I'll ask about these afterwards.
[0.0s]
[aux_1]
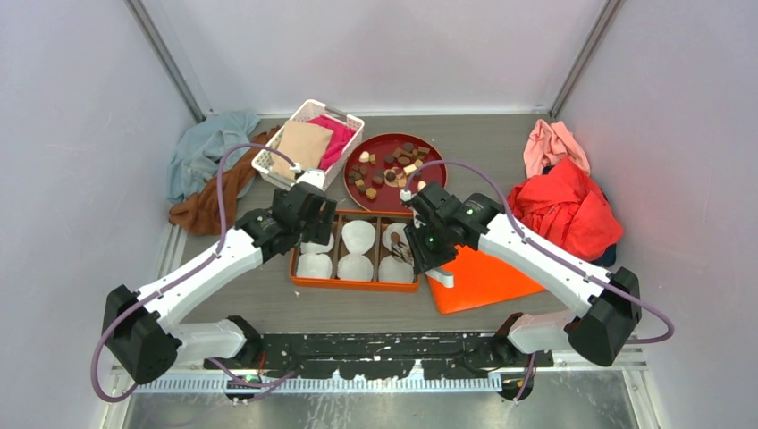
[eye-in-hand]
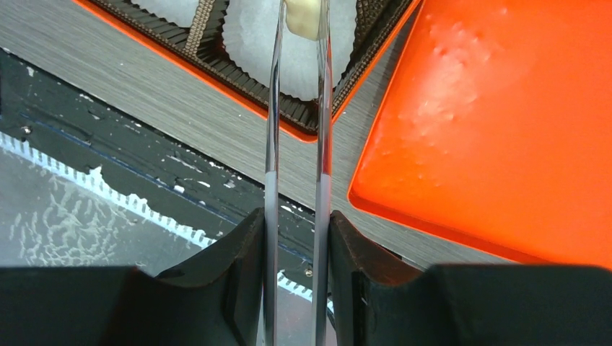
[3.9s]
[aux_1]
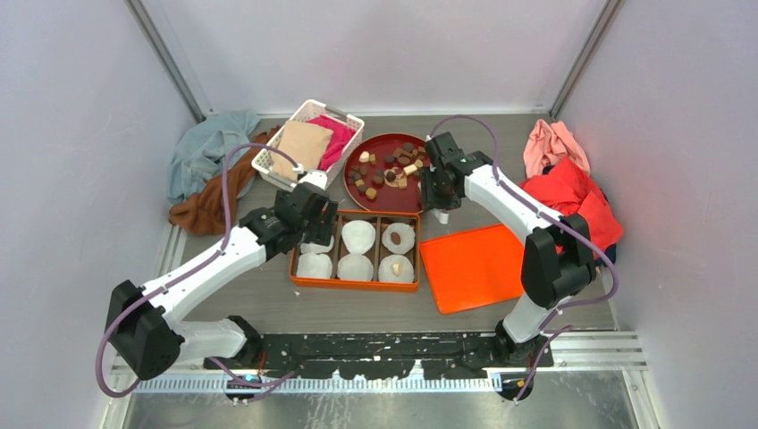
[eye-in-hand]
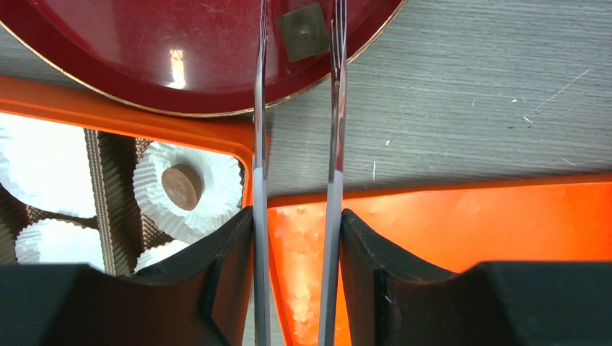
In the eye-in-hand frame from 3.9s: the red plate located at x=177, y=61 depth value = 21 cm.
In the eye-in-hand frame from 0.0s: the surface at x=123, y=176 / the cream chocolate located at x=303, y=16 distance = 29 cm.
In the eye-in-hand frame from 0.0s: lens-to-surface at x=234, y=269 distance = 8 cm.
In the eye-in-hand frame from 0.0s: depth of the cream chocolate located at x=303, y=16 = 16 cm.
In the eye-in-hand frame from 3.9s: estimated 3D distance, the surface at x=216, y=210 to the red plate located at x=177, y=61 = 12 cm.
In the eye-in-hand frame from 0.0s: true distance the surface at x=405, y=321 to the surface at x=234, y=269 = 5 cm.
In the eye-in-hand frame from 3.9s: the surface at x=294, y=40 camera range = 19 cm.
